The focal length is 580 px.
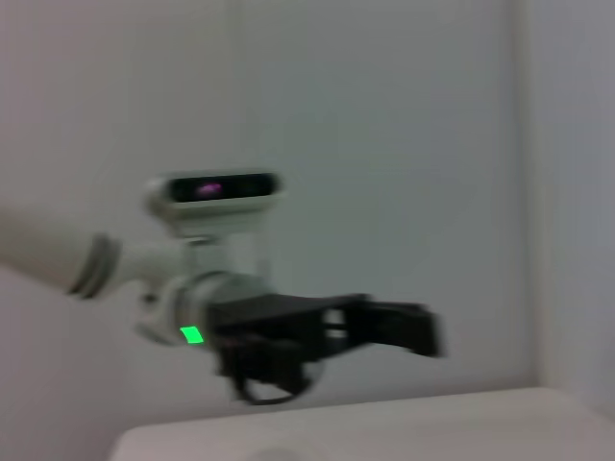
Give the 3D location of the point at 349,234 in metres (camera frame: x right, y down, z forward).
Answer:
(0.045, 0.004, 0.745)

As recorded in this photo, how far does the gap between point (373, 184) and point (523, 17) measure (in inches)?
11.20

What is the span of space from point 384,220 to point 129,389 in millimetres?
387

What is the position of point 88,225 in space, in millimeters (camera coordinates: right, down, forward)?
(-269, -8, 700)

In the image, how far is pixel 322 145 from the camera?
0.728m

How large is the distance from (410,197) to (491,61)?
0.200 metres

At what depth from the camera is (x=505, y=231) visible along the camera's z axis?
0.771 m

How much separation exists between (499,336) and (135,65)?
0.575 m

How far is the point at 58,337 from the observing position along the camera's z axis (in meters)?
0.715

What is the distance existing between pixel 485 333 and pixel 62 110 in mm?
598

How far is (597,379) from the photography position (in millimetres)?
666

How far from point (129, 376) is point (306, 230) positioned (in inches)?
11.30

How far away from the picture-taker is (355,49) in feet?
2.362

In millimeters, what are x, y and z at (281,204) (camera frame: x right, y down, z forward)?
(-41, -35, 730)

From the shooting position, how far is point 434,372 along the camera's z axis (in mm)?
779

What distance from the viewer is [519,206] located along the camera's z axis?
2.528ft

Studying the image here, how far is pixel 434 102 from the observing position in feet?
2.433

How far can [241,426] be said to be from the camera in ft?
2.296
